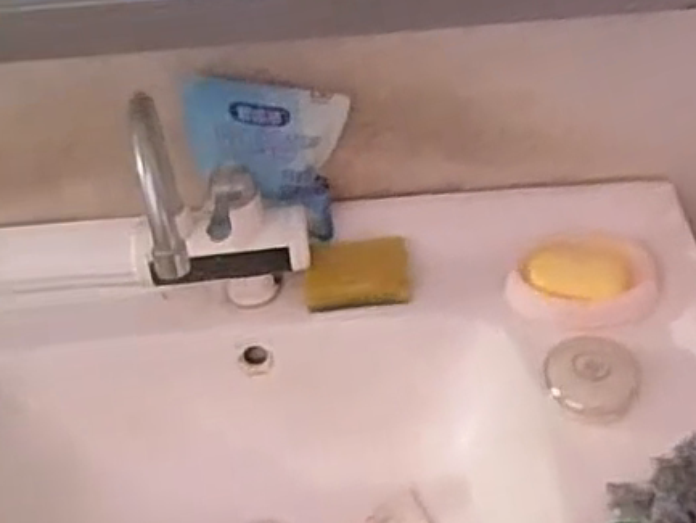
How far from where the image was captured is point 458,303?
86.7 cm

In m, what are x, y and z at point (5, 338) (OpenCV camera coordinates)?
(-0.300, 0.067, 0.863)

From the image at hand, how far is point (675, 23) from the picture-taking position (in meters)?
0.763

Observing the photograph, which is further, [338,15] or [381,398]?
[381,398]

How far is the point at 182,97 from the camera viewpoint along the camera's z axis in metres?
0.816

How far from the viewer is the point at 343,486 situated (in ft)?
2.852

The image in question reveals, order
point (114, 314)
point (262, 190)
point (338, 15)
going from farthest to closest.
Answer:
1. point (114, 314)
2. point (262, 190)
3. point (338, 15)

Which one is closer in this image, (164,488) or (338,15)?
(338,15)

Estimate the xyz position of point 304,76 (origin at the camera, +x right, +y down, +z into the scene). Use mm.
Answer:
(-36, -151, 787)

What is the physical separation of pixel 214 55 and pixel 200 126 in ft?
0.212

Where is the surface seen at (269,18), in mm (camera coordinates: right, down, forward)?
(-62, -191, 757)

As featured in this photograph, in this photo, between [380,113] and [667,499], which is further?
[380,113]

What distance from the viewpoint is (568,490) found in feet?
2.319

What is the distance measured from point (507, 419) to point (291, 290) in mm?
225

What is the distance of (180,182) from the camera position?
826 mm

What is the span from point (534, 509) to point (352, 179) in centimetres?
30.4

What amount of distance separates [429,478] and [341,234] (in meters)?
0.223

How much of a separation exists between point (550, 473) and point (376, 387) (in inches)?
7.67

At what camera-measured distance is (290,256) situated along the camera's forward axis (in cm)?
82.8

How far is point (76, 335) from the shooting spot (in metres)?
0.904

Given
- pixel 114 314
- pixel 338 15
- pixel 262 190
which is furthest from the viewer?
pixel 114 314

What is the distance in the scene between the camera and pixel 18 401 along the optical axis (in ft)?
2.828

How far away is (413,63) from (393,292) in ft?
0.667
